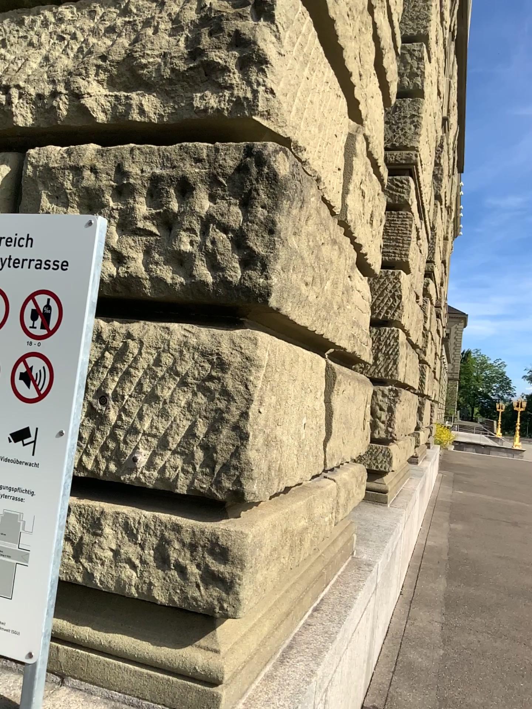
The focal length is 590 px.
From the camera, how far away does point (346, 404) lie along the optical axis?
280cm

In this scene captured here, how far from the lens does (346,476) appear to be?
275 centimetres

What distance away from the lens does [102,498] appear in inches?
63.5

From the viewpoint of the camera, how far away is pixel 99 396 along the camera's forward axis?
162 centimetres

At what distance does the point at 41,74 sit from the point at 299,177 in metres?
0.89

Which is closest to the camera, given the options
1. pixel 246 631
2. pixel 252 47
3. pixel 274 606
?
pixel 252 47

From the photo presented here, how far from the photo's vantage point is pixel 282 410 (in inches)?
70.2

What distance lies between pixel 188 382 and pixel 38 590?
24.1 inches

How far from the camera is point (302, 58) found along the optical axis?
6.11ft

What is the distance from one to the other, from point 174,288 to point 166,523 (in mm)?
608

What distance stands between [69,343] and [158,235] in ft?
1.26

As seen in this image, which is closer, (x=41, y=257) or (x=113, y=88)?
(x=41, y=257)

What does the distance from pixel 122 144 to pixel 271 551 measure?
1324mm

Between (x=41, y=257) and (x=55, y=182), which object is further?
(x=55, y=182)

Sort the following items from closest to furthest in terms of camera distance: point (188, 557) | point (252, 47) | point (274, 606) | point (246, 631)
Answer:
point (188, 557) → point (252, 47) → point (246, 631) → point (274, 606)

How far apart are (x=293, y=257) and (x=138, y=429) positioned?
0.66 metres

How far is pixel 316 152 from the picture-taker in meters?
2.03

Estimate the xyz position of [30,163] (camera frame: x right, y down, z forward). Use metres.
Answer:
(-0.72, -0.56, 1.82)

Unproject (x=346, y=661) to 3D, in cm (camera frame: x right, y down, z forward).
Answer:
(27, 106, 200)

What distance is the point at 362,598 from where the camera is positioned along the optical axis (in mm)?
2543

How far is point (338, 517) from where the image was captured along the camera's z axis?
104 inches

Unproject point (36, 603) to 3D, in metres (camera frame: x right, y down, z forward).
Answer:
(-0.55, 0.61, 1.41)

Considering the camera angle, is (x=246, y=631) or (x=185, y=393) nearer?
(x=185, y=393)
